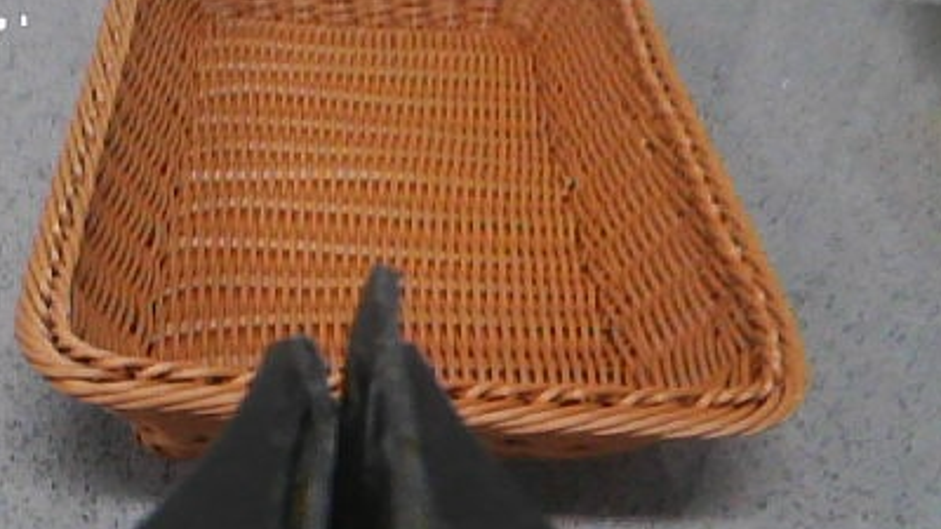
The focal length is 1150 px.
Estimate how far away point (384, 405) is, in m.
0.094
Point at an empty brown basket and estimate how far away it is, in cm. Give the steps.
Position in the image: (85, 191)
Opposite edges: (55, 175), (725, 175)
Apparent span = 725 - 55 = 670 px
True span: about 24.5 cm
Distance from the camera = focal length * true span / apparent span = 1150 * 24.5 / 670 = 42.1 cm
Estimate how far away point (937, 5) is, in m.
0.714
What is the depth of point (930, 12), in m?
0.707
